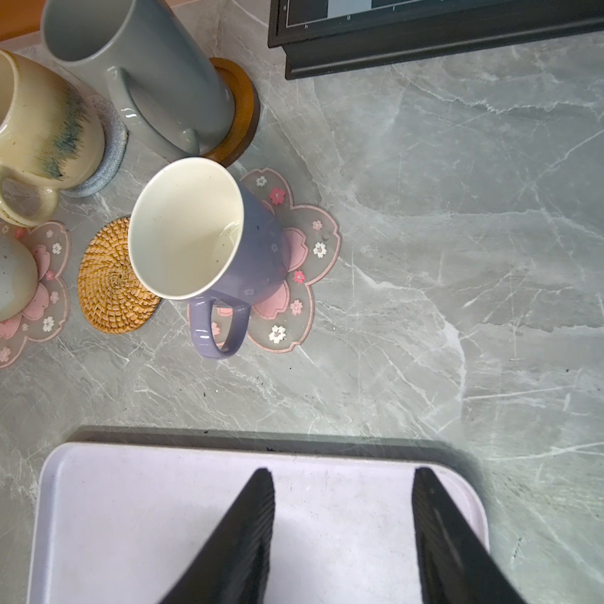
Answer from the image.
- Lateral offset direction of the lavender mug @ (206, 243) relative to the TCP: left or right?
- left
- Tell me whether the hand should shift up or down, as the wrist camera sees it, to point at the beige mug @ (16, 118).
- up
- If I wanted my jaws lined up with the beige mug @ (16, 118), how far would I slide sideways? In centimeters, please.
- left by 26.3 centimeters
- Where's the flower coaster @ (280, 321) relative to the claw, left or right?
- left
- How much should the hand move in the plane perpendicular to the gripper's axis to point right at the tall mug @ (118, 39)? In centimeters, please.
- left by 14.1 centimeters / up by 12.4 centimeters
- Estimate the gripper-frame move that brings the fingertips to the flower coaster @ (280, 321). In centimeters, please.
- left by 5.5 centimeters / down by 6.1 centimeters / forward by 18.4 centimeters
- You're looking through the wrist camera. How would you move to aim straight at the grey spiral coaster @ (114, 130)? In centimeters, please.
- left by 24.5 centimeters / up by 6.9 centimeters
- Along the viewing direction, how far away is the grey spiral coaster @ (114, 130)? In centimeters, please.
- around 36.2 centimeters
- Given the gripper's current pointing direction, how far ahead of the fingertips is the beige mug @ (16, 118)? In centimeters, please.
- around 23.6 centimeters
